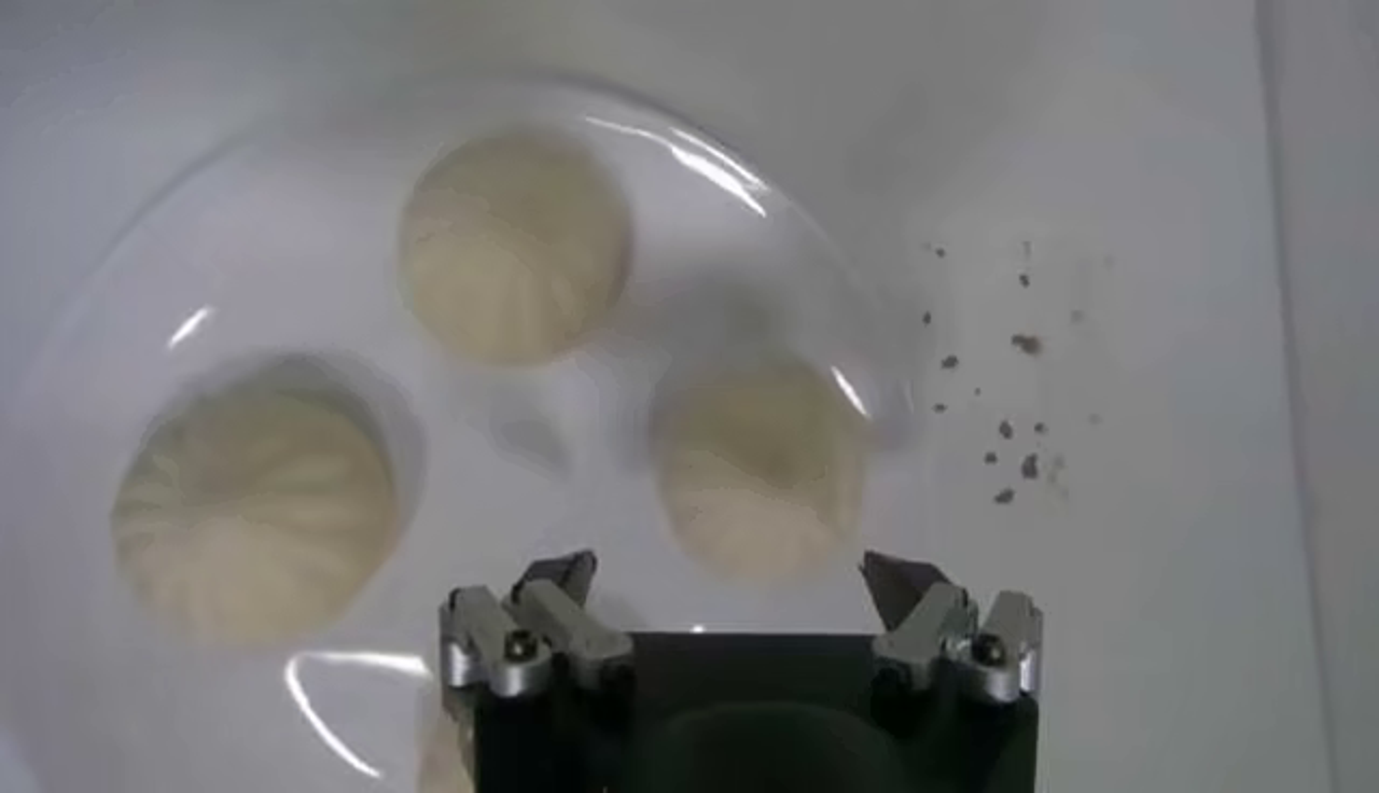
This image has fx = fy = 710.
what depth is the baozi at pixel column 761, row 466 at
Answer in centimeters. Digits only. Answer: 28.4
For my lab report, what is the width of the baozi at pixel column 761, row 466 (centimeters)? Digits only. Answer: 8.6
